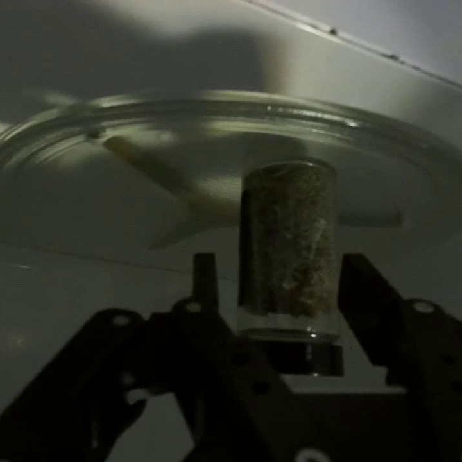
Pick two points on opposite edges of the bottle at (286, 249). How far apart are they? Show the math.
Real size ≈ 9.4 cm
Edge pixels: (284, 163), (291, 374)
Size in pixels = √((291 - 284)² + (374 - 163)²) = 211 px
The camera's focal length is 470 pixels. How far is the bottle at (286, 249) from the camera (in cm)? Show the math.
Depth = focal length · real size / size in pixels = 470 · 9.4 / 211 = 20.9 cm
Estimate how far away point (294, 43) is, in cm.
13.9
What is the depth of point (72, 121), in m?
0.189
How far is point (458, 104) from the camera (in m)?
0.164
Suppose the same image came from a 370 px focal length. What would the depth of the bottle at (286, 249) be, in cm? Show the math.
Depth = focal length · real size / size in pixels = 370 · 9.4 / 211 = 16.5 cm
